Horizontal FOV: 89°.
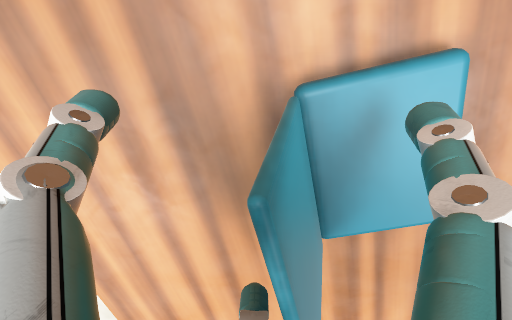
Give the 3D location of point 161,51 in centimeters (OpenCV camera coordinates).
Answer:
(-6.4, -7.3, 17.4)

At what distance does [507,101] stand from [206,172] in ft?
0.753

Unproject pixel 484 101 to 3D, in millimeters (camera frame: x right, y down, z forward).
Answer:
(163, -42, 184)

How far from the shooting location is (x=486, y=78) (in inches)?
6.97

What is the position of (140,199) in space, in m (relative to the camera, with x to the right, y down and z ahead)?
(-0.104, 0.036, 0.234)

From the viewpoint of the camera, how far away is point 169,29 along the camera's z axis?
16.8cm

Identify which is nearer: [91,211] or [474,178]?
[474,178]

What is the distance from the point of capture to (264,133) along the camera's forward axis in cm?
20.0

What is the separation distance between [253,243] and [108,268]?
0.162m

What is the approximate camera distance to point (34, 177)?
63 mm

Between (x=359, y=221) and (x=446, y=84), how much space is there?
0.384ft

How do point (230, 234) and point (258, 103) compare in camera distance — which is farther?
point (230, 234)

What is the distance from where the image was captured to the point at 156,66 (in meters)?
0.179

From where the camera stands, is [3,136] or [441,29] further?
[3,136]

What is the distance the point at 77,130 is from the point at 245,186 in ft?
0.497

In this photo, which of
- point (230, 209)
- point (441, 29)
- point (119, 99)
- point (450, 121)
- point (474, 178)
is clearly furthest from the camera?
point (230, 209)

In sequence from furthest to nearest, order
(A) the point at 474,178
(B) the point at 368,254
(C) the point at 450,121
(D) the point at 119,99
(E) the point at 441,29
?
(B) the point at 368,254, (D) the point at 119,99, (E) the point at 441,29, (C) the point at 450,121, (A) the point at 474,178

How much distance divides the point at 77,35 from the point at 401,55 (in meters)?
0.215

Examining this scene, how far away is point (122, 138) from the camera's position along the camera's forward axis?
0.675 feet

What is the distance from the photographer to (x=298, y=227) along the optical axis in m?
0.122

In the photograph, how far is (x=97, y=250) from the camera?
266 mm

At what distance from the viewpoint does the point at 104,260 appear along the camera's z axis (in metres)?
0.273

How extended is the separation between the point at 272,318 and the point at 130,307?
0.171 metres
